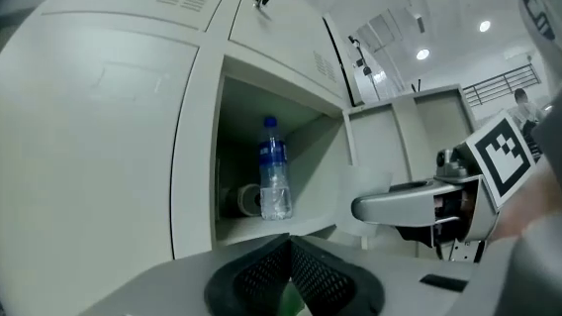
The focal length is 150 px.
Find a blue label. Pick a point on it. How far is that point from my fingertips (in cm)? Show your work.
Where the fingertips would meet: at (302, 227), depth ≈ 11.0 cm
Blue label: at (272, 151), depth ≈ 31.1 cm
Ahead = object depth - fingertip depth = 31.1 - 11.0 = 20.1 cm
Right of the fingertips ≈ -4.8 cm
Down from the fingertips ≈ -7.0 cm
Straight-line distance = sqrt(ahead^2 + right^2 + down^2) = sqrt(20.1^2 + (-4.8)^2 + (-7.0)^2) = 21.8 cm
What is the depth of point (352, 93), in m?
0.34
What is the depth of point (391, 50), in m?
3.62
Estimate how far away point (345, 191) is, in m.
0.16
